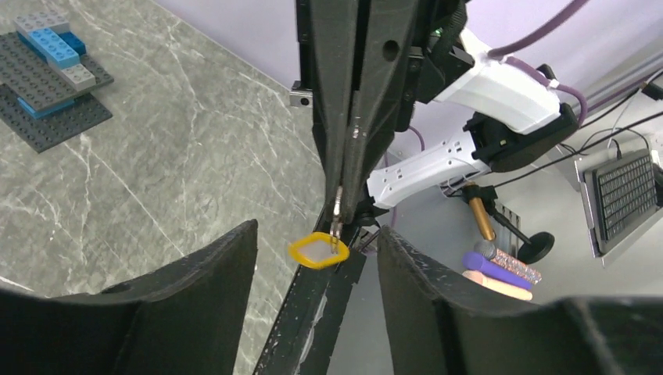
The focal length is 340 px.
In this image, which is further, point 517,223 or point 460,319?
point 517,223

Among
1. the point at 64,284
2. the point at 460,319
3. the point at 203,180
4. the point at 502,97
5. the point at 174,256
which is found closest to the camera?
the point at 460,319

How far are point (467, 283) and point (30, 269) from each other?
60.0 centimetres

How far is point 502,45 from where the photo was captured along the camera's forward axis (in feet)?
2.144

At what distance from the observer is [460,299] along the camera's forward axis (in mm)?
70

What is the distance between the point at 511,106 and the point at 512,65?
0.153 feet

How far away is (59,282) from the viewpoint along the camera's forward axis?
0.475 metres

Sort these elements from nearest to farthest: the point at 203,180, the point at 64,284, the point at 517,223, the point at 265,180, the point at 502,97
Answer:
the point at 502,97 < the point at 64,284 < the point at 203,180 < the point at 265,180 < the point at 517,223

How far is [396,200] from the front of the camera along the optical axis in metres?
0.589

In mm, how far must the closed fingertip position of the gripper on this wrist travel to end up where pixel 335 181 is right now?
24

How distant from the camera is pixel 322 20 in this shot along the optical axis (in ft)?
0.507

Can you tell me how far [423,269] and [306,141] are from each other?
0.715 metres

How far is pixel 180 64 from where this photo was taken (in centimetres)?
72.2

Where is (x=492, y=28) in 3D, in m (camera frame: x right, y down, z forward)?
(0.307, -0.306, 0.635)

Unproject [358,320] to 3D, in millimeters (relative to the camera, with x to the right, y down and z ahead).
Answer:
(54, 254, 653)

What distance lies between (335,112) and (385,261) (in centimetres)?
7.4

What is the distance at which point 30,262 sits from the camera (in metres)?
0.469

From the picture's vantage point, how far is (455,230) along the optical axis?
2.907 ft

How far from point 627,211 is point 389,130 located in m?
0.680

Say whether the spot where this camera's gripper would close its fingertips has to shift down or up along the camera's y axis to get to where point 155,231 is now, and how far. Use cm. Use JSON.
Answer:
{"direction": "down", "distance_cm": 5.3}

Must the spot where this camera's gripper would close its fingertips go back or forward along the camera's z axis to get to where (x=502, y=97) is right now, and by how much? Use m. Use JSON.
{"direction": "forward", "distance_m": 0.210}

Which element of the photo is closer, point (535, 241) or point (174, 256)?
point (174, 256)

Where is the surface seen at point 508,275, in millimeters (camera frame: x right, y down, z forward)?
(450, 217, 848)

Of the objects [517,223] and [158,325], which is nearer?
[158,325]

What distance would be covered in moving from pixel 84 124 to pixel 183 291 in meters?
0.648

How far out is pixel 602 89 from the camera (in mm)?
617

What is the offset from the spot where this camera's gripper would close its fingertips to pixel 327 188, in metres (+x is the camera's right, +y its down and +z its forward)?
(0.005, -0.018, 0.011)
